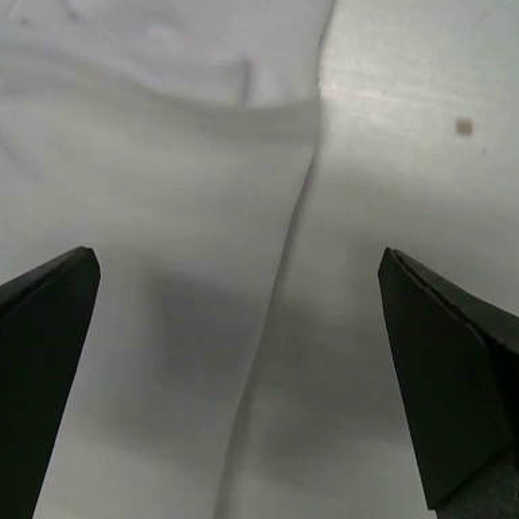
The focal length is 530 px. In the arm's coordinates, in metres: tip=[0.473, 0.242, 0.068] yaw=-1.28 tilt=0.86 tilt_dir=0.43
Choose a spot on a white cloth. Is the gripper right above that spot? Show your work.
White cloth: at (78, 54)
Where the gripper would land: (263, 243)
Offset right in the image ~ -0.072 m
Offset up in the image ~ 0.072 m
Image right, in the arm's axes = (cos(yaw), sin(yaw)) = (cos(-1.28), sin(-1.28)) = (0.287, -0.958)
Image up, in the arm's axes = (-sin(yaw), cos(yaw)) = (0.958, 0.287)
Move = offset right * image right + offset up * image up = -0.072 * (0.287, -0.958) + 0.072 * (0.958, 0.287) = (0.048, 0.090) m
New position = tip + move = (0.473, 0.242) + (0.048, 0.090) = (0.521, 0.332) m
Length of the move = sqrt(0.048**2 + 0.090**2) = 0.102 m
Lined up (within 0.02 m)? 0.102 >= 0.02, so no
